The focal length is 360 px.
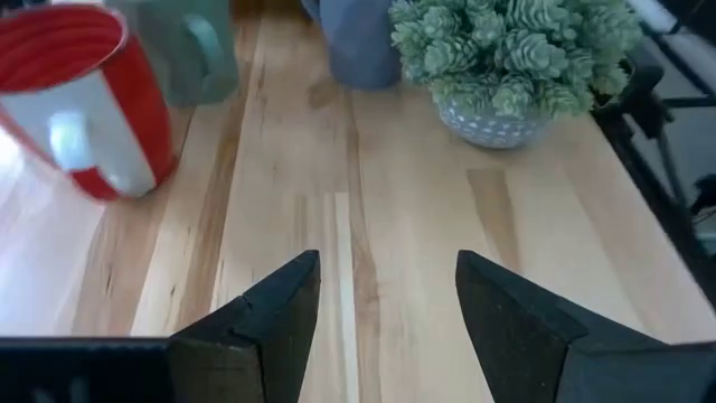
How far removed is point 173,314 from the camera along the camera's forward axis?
21.8 centimetres

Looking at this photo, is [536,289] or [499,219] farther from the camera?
[499,219]

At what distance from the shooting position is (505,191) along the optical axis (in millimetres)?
278

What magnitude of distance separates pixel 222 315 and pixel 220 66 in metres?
0.253

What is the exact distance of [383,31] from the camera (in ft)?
0.947

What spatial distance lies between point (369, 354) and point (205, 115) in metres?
0.242

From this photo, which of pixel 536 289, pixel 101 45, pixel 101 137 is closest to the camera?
pixel 536 289

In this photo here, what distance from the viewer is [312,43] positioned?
1.257 ft

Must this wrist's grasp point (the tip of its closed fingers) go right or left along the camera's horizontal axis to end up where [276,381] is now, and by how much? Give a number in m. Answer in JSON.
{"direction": "left", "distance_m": 0.026}

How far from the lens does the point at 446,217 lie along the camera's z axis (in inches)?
10.40

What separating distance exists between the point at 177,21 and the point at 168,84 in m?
0.064

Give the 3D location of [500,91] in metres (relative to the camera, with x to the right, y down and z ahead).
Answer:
(0.084, -0.068, 0.217)

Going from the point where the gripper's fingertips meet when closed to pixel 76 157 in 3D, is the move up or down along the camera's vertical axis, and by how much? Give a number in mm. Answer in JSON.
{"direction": "up", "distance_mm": 43}

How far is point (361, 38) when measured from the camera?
29.4 cm

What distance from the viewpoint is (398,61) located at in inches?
12.79

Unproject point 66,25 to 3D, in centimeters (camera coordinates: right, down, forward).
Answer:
(-18.3, -11.2, 22.3)

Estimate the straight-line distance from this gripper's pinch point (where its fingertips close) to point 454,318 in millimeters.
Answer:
132

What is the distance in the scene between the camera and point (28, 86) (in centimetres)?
21.6

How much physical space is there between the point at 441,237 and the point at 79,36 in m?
0.270

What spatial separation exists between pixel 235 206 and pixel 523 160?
0.757 ft

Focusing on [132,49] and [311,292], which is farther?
[132,49]

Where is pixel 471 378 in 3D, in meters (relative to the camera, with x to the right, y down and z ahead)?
(0.063, 0.098, 0.203)

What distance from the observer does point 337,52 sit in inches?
12.53

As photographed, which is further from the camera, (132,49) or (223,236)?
(223,236)

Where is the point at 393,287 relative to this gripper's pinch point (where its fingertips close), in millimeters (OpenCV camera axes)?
(11, 34, 123)

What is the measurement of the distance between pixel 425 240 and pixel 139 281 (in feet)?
0.621

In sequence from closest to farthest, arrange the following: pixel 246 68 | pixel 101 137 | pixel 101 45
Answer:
pixel 101 137 < pixel 101 45 < pixel 246 68
